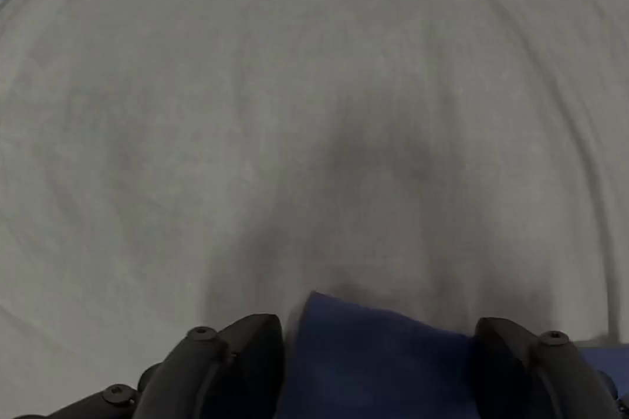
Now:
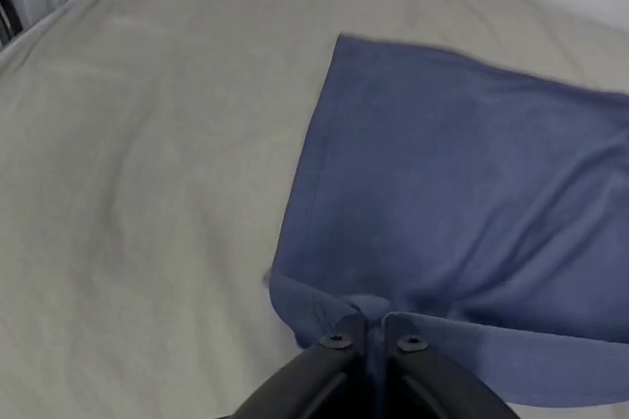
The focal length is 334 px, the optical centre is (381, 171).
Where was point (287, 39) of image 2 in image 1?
[130, 102]
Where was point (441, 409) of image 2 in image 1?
on the gripper
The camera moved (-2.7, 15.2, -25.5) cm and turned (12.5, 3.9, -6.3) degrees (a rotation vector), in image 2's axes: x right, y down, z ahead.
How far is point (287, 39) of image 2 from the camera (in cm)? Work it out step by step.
In image 1: (130, 102)
Lens distortion: too large to triangulate
Depth by eye ≈ 40.5 cm
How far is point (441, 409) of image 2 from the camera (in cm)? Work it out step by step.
In image 1: it moves with the camera, so can't triangulate
Depth by eye ≈ 6.0 cm
